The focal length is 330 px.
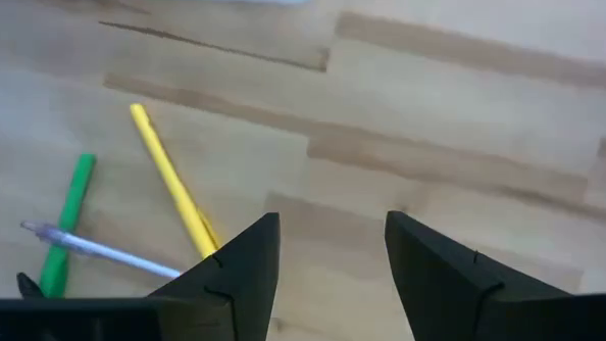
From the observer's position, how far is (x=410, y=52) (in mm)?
221

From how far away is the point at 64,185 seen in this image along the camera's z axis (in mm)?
252

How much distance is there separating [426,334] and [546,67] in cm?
21.3

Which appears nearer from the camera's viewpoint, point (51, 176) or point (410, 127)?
point (410, 127)

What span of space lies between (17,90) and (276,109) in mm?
199

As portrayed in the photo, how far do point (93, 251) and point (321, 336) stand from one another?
0.594 ft

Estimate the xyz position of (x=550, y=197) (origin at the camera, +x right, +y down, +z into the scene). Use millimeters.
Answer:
(164, 18, 215)

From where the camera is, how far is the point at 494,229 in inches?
8.67

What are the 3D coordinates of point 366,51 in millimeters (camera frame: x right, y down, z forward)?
(43, -80, 224)

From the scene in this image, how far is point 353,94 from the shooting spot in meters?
0.226

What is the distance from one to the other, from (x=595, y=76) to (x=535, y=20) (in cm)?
5.2

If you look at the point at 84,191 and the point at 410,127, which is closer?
the point at 410,127

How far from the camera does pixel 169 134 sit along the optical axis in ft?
0.792

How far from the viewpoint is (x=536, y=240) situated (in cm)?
21.7

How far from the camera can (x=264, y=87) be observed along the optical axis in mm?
232

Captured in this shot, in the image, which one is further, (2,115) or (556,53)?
(2,115)

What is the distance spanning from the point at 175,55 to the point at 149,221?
122 millimetres

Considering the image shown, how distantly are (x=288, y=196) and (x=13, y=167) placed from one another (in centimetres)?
21.4

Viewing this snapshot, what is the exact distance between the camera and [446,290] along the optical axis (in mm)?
71

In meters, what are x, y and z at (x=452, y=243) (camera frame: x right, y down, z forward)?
(0.037, 0.018, 0.082)

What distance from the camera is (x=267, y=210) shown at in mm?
236
